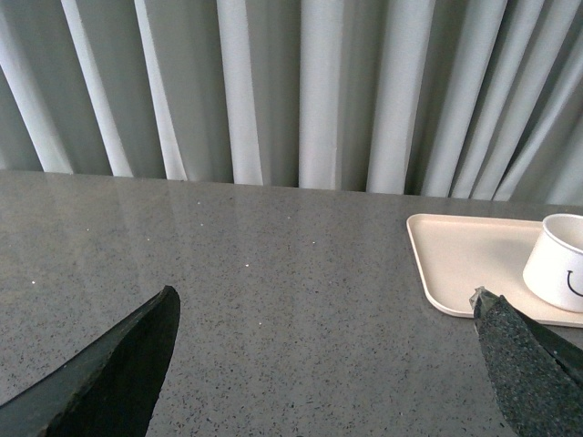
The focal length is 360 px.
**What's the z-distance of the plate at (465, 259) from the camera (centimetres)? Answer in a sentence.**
From the viewpoint of this photo, the plate at (465, 259) is 51.0 centimetres away.

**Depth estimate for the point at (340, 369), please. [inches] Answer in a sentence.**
From where the picture was taken, the point at (340, 369) is about 13.9 inches away.

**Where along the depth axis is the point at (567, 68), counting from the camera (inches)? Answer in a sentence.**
Along the camera's viewing axis, the point at (567, 68) is 21.4 inches out.

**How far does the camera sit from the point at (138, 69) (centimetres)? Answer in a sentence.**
In camera coordinates, the point at (138, 69) has a depth of 62.9 centimetres.

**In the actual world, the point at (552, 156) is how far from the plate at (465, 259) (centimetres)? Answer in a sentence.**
The vector from the point at (552, 156) to the plate at (465, 259) has a length of 31.3 centimetres.

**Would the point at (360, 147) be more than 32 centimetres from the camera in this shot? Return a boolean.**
True

